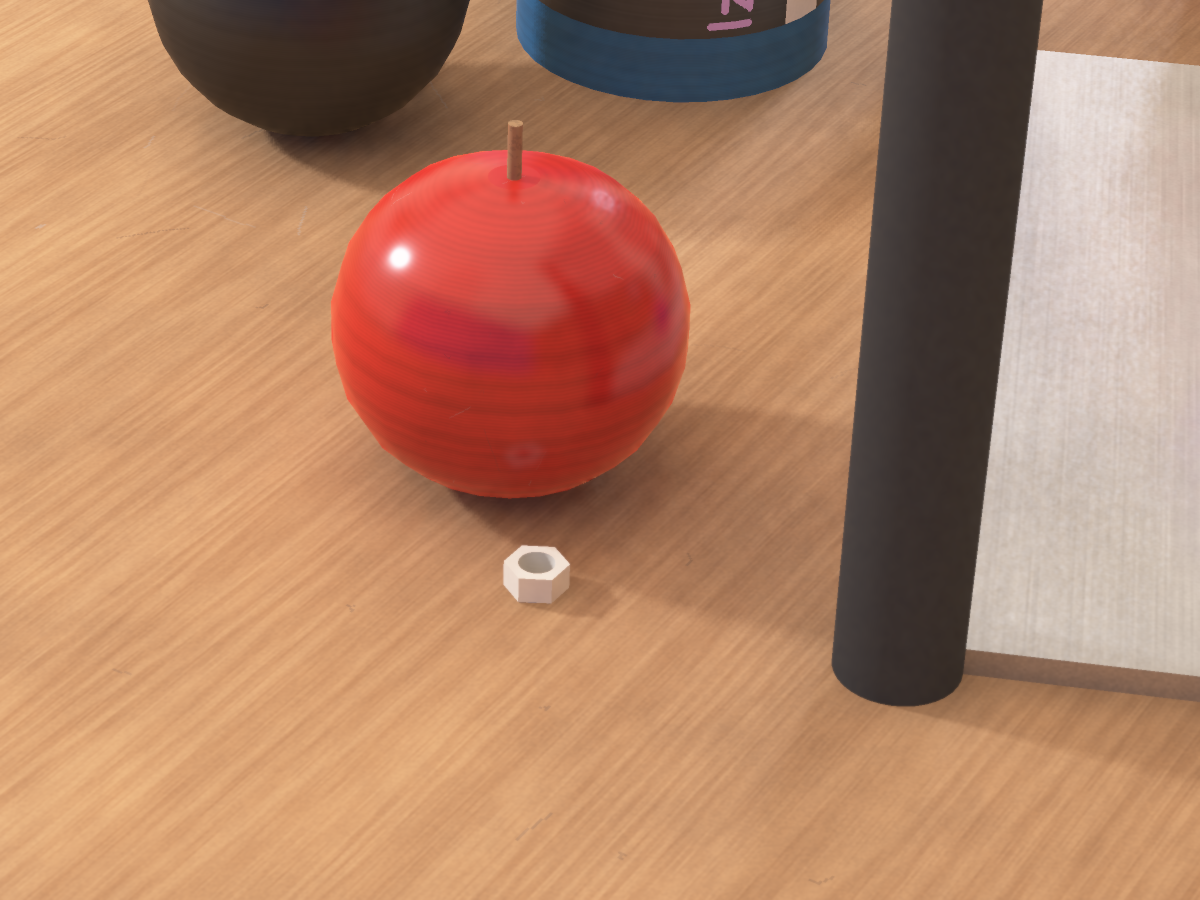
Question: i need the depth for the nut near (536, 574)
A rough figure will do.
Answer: ~21 inches

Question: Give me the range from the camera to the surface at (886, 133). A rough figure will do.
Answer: ~19 inches

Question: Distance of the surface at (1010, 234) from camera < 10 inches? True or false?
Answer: false

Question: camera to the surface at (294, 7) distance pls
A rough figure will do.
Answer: ~25 inches

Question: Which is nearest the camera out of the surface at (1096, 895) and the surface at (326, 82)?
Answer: the surface at (1096, 895)

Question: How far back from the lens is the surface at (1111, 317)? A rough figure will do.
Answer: ~24 inches

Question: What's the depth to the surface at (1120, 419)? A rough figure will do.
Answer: ~23 inches

